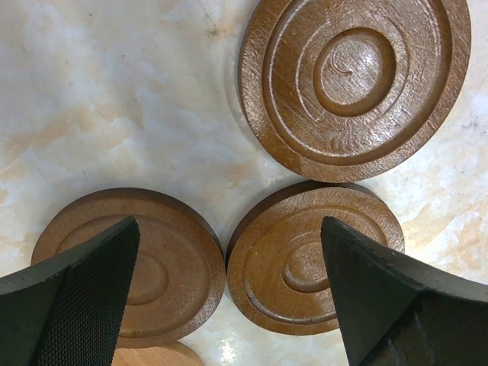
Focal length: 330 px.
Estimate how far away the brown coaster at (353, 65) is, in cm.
16.4
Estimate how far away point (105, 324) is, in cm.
10.8
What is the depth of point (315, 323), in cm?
21.9
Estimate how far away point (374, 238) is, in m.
0.195
